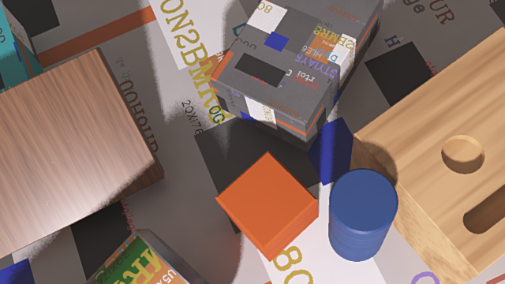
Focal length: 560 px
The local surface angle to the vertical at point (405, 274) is 90°.
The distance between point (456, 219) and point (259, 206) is 95 mm.
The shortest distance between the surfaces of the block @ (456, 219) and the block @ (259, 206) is 30 mm.
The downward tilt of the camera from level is 67°.
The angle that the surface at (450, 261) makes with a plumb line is 0°.
